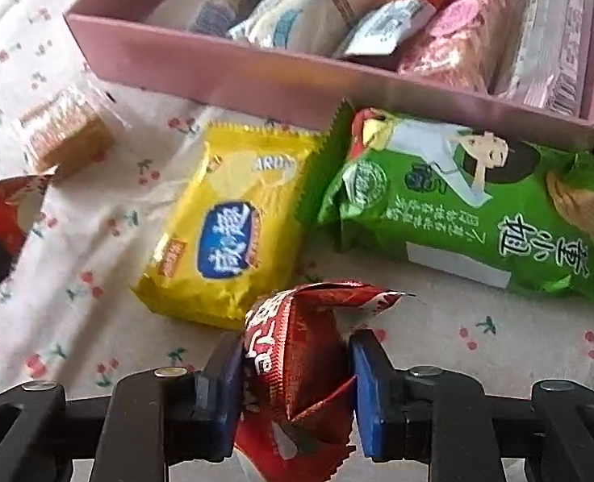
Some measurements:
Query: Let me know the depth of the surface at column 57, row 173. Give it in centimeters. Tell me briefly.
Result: Roughly 26.8 cm.
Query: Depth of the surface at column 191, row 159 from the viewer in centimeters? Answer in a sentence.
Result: The camera is 27.0 cm from the surface at column 191, row 159.
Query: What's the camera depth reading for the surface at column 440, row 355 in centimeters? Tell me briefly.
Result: Depth: 20.7 cm.
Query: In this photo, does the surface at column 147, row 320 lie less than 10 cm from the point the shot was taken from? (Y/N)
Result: N
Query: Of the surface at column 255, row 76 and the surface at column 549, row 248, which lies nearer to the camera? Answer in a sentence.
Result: That would be the surface at column 549, row 248.
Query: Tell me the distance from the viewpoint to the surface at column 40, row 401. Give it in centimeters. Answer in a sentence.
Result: It's 8.4 cm away.
